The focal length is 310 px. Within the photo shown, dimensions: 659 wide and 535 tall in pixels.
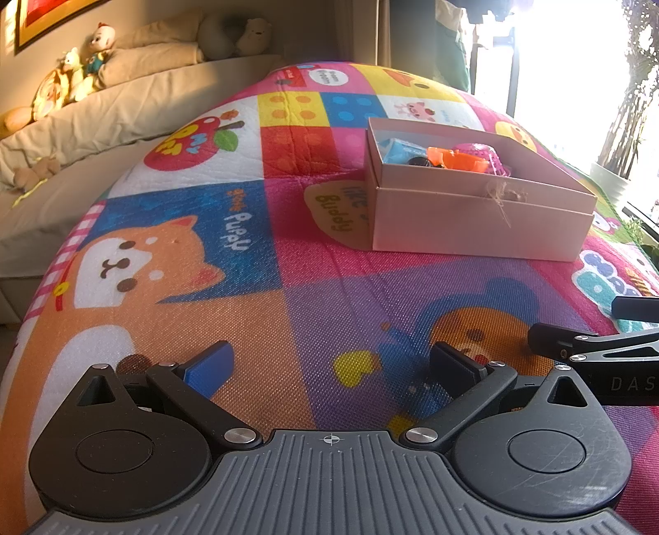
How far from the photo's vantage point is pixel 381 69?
537mm

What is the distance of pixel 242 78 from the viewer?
958mm

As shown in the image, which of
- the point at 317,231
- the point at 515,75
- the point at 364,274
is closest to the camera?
the point at 364,274

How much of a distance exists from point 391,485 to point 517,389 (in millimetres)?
60

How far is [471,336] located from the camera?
0.162 metres

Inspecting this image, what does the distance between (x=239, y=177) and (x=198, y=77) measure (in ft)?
3.080

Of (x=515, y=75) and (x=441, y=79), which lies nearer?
(x=441, y=79)

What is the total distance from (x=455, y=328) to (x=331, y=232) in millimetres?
128

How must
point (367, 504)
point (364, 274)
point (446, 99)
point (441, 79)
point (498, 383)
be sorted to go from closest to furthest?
point (367, 504)
point (498, 383)
point (364, 274)
point (446, 99)
point (441, 79)

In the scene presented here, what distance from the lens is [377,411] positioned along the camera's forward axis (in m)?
0.128

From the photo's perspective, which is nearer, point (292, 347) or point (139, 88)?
point (292, 347)

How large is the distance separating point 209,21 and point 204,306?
1.312m

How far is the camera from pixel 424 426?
0.065m

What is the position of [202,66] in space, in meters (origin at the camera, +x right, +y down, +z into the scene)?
(-0.489, -0.789, 0.905)

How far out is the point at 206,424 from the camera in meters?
0.063

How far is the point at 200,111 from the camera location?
3.193 ft

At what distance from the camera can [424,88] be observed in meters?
0.495

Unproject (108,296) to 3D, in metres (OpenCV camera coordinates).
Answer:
(-0.158, 0.017, 0.176)

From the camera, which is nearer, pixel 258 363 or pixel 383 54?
pixel 258 363

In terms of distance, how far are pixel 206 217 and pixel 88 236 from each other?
13.4 cm

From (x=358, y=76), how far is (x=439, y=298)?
48.4 cm

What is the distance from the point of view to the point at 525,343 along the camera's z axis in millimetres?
155

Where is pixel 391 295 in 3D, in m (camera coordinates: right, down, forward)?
(0.039, 0.015, 0.191)
